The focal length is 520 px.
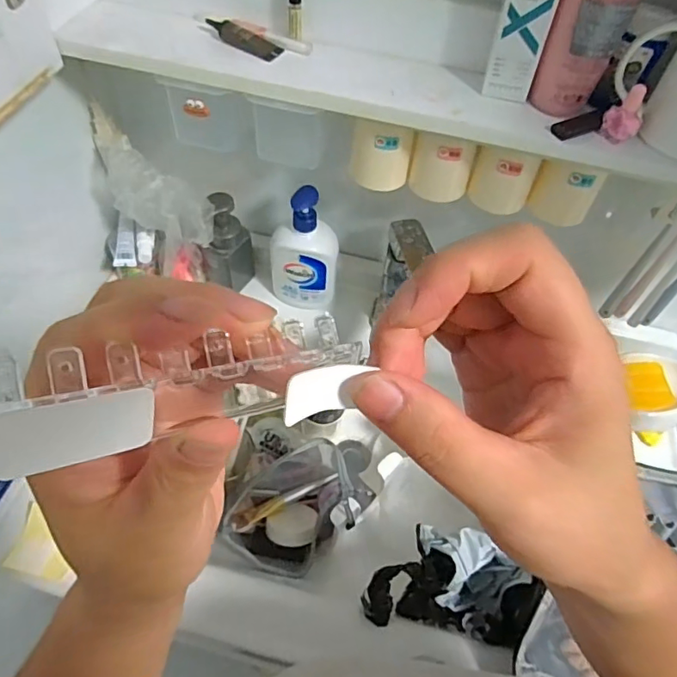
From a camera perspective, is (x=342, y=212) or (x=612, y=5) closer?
(x=612, y=5)

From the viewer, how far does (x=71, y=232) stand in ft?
2.123

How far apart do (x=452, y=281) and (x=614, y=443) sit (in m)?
0.066

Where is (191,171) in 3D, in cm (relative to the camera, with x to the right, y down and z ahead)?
(-22.6, -25.9, 79.6)

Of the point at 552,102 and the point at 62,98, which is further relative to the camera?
the point at 62,98

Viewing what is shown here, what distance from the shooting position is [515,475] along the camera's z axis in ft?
0.465

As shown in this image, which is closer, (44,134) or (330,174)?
(44,134)

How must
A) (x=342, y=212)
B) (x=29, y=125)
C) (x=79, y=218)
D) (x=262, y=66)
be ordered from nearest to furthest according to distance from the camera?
1. (x=262, y=66)
2. (x=29, y=125)
3. (x=79, y=218)
4. (x=342, y=212)

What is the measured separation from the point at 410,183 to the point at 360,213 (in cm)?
17.6

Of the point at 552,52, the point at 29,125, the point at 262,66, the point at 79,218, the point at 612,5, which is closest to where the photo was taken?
the point at 612,5

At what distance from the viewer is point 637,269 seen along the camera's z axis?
22.50 inches

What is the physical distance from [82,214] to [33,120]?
0.425 ft

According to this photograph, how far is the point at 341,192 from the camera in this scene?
28.18 inches

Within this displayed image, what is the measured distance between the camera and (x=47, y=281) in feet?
2.096

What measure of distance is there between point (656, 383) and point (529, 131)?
0.389 m

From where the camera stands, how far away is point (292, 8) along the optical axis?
476 mm

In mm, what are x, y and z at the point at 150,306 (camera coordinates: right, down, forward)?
(-43, -8, 120)

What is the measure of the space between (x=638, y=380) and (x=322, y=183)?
48.6 centimetres

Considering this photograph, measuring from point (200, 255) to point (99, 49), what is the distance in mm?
290

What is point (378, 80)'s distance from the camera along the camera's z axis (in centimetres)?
47.9

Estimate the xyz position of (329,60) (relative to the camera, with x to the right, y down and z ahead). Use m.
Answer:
(-0.008, -0.271, 0.491)

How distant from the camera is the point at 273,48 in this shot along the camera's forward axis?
490mm

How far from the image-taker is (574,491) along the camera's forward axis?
0.144m
